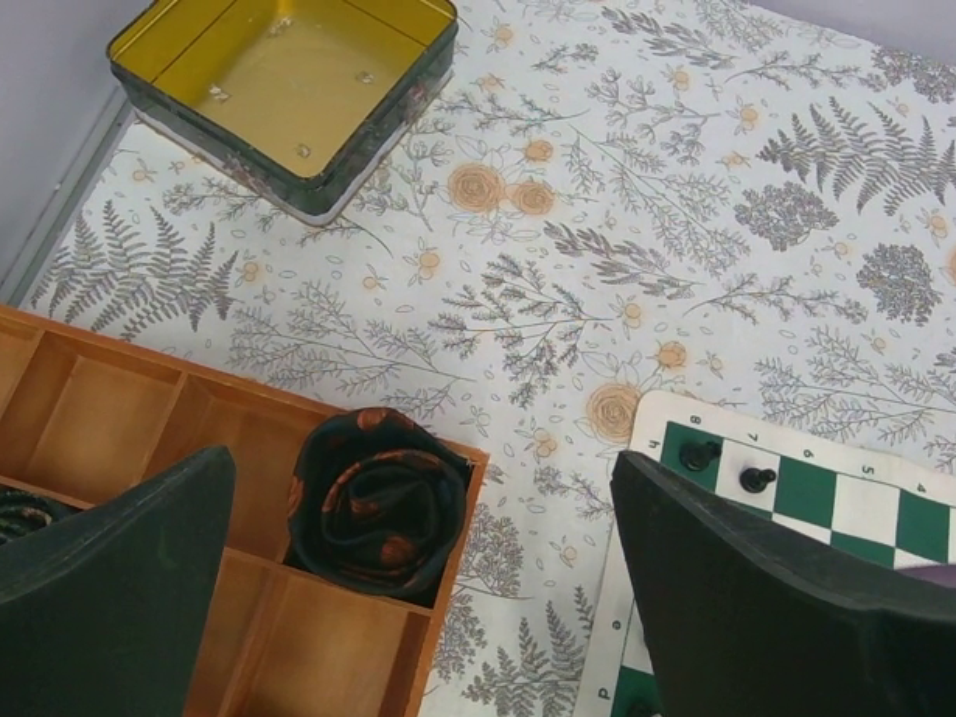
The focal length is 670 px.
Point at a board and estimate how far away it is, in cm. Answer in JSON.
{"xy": [891, 512], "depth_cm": 41.0}
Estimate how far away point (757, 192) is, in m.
0.477
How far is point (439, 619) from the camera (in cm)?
33.5
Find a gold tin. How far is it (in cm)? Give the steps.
Location: (288, 84)
Edge pixels: (139, 112), (418, 112)
Apparent size = 418 - 139 = 279 px
Actual size ~ 18.9 cm
Depth = focal length * actual size / apparent size = 670 * 18.9 / 279 = 45.4 cm
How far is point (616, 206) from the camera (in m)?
0.467
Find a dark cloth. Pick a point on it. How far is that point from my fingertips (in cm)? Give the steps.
Where the fingertips would meet: at (425, 465), depth ~ 14.9 cm
Dark cloth: at (380, 482), depth ~ 34.5 cm
Forward = object depth - fingertip depth = 34.5 - 14.9 = 19.6 cm
Right of the fingertips ~ -2.6 cm
Down from the fingertips ~ 3.4 cm
Distance = sqrt(forward**2 + right**2 + down**2) = sqrt(19.6**2 + (-2.6)**2 + 3.4**2) = 20.1 cm
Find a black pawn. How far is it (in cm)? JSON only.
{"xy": [754, 478], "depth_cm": 40.7}
